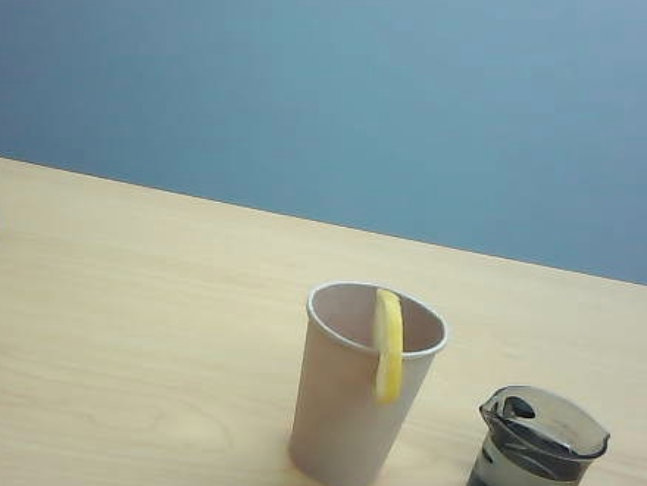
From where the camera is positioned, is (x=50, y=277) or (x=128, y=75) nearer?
(x=50, y=277)

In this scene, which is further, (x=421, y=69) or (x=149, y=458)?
(x=421, y=69)

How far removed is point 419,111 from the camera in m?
0.745

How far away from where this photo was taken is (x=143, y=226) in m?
0.619

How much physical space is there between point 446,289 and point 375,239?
11.5 cm

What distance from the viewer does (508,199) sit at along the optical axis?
0.786 m

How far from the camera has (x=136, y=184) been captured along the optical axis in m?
0.755

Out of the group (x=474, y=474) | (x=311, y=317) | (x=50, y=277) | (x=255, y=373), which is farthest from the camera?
(x=50, y=277)

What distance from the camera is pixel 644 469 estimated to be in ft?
1.453

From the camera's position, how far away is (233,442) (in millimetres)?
367

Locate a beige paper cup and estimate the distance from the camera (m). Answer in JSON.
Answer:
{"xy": [359, 386], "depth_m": 0.316}

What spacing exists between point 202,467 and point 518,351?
313 mm

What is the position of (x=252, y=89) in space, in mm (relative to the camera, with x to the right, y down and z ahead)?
(-77, -165, 727)

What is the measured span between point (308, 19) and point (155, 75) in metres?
0.172

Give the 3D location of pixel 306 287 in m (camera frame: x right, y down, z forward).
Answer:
(-0.015, 0.039, 0.577)

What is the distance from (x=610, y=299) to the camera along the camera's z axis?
2.381 ft

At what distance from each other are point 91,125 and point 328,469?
52.5 centimetres

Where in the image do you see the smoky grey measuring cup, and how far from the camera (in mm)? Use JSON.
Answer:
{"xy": [533, 463], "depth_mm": 334}

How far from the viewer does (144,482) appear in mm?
323
